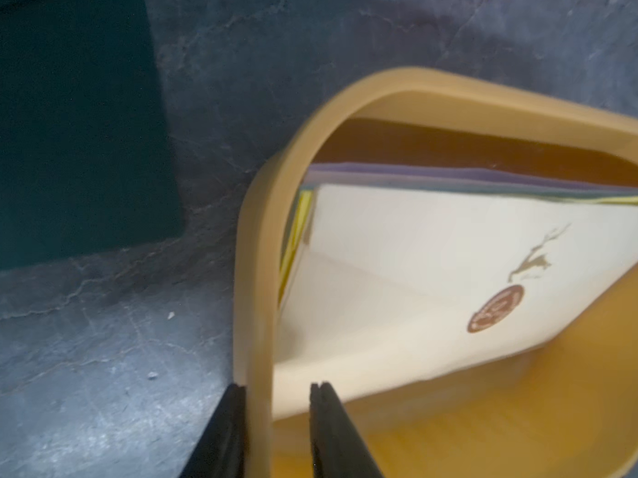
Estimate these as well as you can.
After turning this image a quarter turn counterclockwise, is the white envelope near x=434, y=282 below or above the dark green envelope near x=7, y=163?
above

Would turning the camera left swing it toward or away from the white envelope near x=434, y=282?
away from

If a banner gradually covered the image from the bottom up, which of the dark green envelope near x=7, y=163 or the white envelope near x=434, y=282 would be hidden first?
the white envelope

